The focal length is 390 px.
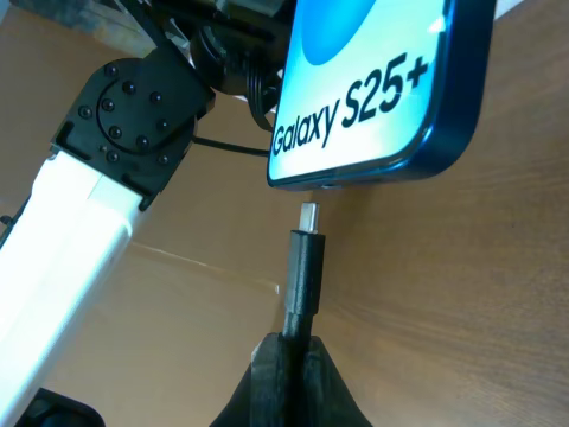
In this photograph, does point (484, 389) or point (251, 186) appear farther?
point (251, 186)

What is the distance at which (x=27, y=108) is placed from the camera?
83.3 centimetres

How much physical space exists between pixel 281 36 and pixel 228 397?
0.905 m

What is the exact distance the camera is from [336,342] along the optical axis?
60.4cm

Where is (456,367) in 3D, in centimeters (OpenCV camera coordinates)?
(16.6, 14.7, 36.1)

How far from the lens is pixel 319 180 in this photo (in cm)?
8.1

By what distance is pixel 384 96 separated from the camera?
0.062 m

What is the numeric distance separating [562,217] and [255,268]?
712 mm

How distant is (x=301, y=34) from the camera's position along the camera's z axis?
0.112m

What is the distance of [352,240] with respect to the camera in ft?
2.193

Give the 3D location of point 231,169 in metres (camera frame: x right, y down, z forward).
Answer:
(-0.126, -0.108, 0.940)

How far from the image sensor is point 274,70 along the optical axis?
196mm

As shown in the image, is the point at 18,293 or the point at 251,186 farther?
the point at 251,186

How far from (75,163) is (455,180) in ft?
1.313

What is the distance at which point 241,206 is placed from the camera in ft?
3.091

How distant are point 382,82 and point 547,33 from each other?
1.466 ft

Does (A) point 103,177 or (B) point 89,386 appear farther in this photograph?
(B) point 89,386
